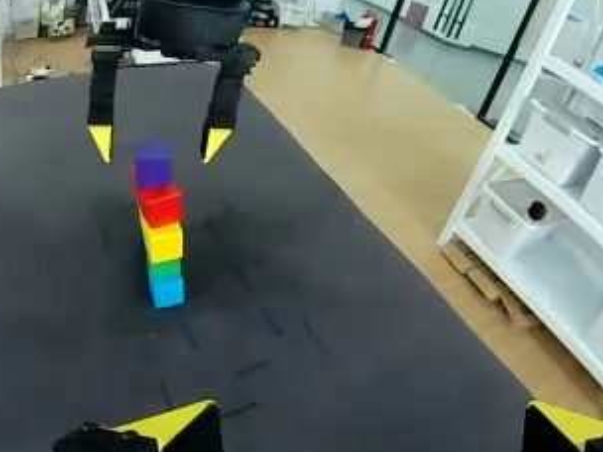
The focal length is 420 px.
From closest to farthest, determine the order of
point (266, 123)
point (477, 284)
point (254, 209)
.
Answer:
point (254, 209), point (266, 123), point (477, 284)

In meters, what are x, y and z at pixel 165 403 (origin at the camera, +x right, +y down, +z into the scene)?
(-0.123, 0.147, 0.326)

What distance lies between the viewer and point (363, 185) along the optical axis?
6.786 feet

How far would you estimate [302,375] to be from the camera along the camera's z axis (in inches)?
14.82

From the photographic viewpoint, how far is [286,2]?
400.0cm

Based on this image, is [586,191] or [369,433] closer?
[369,433]

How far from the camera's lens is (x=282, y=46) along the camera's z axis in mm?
3552

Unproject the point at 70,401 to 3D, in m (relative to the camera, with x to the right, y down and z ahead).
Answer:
(-0.210, 0.143, 0.303)

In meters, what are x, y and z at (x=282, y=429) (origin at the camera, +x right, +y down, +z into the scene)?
(-0.022, 0.172, 0.330)

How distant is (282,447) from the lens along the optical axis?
31.6 centimetres

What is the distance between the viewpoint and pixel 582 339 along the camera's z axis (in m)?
1.27

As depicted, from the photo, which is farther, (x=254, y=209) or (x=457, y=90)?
(x=457, y=90)

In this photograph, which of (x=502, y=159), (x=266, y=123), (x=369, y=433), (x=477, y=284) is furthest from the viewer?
(x=477, y=284)

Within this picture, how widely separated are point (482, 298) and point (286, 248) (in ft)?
4.47

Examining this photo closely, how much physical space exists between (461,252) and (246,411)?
160.4 cm

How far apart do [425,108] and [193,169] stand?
289.2 centimetres

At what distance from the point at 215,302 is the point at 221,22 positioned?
0.28 m

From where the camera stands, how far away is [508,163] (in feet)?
4.75

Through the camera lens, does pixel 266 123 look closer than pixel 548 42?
Yes

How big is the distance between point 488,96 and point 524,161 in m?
2.12

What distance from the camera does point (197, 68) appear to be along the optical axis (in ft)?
2.98

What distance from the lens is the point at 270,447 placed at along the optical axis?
0.31 m

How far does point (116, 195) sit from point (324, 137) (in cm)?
193.5
